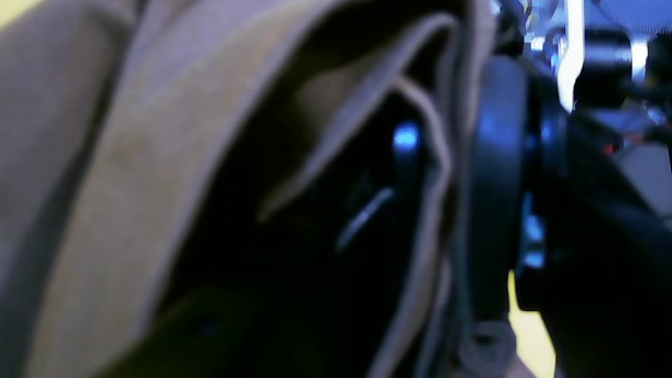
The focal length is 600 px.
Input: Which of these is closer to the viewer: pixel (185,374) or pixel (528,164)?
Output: Looks like pixel (185,374).
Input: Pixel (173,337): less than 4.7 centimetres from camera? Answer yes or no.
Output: No
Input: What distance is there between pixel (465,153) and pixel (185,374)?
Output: That's roughly 4.9 centimetres.
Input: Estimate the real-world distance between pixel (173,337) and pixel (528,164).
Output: Best guess: 5.5 centimetres.
